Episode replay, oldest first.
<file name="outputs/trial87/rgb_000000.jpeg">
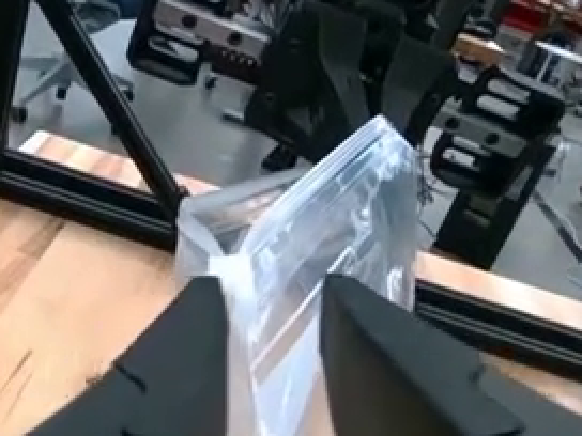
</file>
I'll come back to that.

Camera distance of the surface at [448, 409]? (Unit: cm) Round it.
7

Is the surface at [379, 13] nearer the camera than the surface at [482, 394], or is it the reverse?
surface at [482, 394]

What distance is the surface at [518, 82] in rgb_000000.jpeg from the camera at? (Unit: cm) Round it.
31

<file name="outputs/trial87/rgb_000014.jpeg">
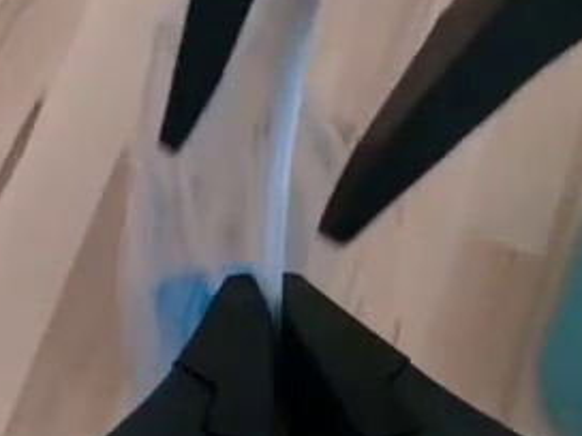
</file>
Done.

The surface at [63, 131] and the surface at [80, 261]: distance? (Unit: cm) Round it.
7

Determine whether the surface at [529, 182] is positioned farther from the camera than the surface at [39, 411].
Yes

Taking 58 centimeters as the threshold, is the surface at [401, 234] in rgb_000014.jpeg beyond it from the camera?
No

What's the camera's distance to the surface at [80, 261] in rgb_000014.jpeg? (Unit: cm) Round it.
33

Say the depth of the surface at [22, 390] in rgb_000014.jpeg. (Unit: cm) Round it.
32

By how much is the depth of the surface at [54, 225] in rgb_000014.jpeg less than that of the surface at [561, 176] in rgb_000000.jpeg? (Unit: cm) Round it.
388

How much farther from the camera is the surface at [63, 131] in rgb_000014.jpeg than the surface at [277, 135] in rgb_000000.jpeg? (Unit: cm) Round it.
6

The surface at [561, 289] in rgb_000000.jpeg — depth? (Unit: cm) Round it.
289

